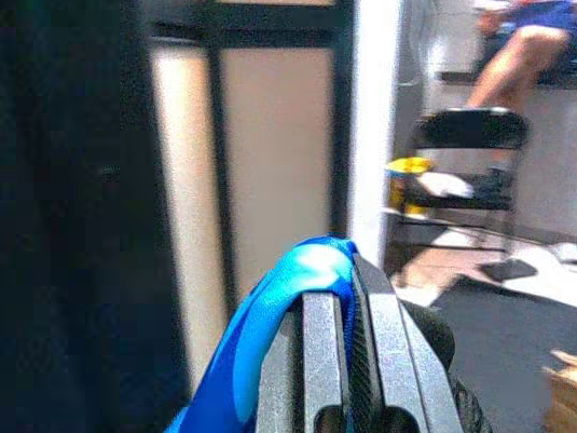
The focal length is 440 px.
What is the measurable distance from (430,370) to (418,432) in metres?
0.012

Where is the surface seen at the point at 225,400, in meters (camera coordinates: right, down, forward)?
(-0.013, 0.039, 0.093)

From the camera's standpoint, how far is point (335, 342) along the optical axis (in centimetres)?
7.6

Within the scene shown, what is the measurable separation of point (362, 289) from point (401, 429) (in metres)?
0.028

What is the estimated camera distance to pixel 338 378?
2.75 inches

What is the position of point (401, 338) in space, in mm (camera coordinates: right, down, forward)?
(20, 22, 77)

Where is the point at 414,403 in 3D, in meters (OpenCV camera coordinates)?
(0.019, 0.029, 0.067)

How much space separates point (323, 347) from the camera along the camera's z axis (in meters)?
0.075

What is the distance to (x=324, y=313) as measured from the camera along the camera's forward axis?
0.265ft

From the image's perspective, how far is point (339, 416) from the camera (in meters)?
0.066

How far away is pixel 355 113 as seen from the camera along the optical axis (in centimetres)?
120.0

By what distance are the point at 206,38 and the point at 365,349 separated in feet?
3.234

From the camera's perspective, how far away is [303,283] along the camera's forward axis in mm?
87

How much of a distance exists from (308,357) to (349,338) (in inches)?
0.58

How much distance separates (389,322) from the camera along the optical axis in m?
0.080

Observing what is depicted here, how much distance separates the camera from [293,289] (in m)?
0.087
